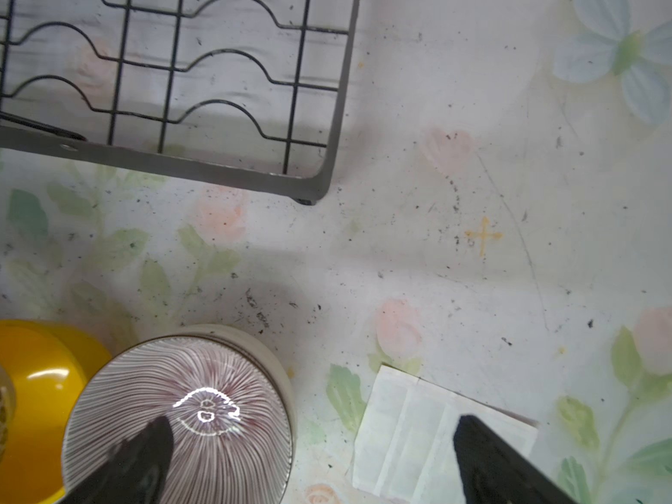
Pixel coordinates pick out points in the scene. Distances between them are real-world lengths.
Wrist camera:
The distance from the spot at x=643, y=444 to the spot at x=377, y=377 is 0.193 meters.
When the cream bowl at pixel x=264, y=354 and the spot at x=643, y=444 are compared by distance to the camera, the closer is the cream bowl at pixel x=264, y=354.
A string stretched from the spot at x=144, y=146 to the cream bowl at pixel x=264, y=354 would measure 0.181 meters.
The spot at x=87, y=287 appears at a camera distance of 0.218 meters.
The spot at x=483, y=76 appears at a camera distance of 0.226 meters.
